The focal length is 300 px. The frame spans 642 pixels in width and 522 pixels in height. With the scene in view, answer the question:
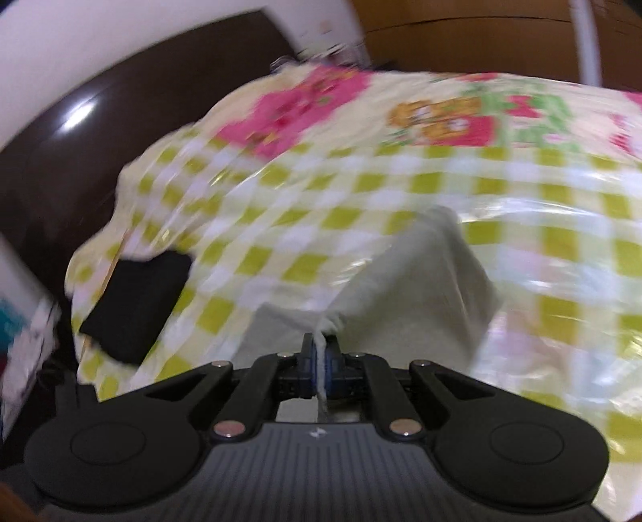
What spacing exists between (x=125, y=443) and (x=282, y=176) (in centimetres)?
65.6

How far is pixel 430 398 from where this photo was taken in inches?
2.76

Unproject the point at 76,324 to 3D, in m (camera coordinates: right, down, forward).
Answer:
(-0.602, 0.138, 0.560)

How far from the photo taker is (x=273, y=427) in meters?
0.058

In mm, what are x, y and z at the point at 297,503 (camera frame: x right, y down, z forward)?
(-3, 38, 37)

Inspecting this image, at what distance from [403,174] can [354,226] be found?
0.537 feet

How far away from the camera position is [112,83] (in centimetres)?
75.9

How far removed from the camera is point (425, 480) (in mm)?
41

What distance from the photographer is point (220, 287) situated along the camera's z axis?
1.600 feet

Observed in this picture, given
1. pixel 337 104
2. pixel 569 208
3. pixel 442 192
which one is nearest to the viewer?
pixel 569 208

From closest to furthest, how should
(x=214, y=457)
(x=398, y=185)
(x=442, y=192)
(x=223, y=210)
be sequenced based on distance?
1. (x=214, y=457)
2. (x=442, y=192)
3. (x=398, y=185)
4. (x=223, y=210)

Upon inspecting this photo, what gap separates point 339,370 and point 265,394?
0.031m

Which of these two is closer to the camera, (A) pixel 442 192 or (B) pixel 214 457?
(B) pixel 214 457

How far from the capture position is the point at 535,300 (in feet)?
0.859

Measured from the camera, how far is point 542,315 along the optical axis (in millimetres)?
249

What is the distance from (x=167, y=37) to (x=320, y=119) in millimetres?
834

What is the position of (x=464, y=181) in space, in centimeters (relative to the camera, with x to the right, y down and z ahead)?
(24.8, -14.6, 44.3)

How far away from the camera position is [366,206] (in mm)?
490

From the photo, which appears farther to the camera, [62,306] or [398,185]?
[62,306]

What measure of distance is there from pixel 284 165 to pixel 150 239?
0.396m

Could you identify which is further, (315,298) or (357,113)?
(357,113)

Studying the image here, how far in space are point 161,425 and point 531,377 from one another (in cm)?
29.8

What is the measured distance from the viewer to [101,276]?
0.658 meters
